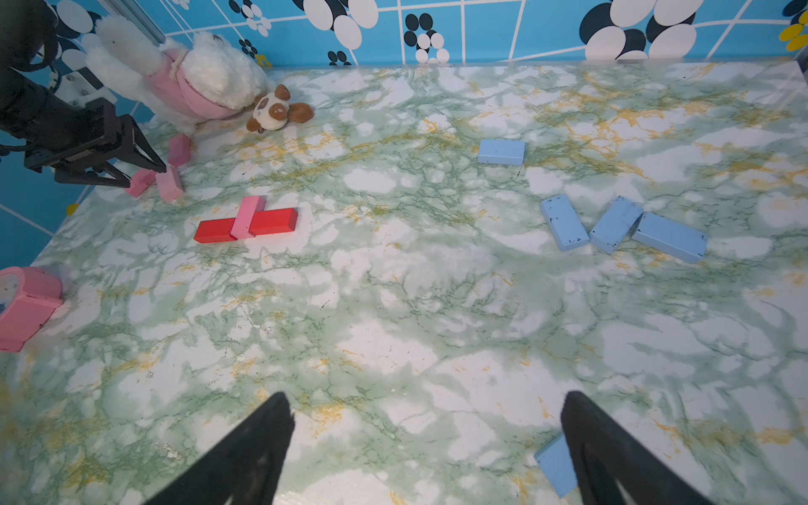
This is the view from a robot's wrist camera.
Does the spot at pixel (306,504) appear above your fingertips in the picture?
no
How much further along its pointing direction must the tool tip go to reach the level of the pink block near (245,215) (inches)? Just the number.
12.6
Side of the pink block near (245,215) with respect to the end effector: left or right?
left
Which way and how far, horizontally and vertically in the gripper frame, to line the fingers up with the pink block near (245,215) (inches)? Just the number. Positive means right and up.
-10.0, -2.2
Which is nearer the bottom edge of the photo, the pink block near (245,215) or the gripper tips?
the gripper tips
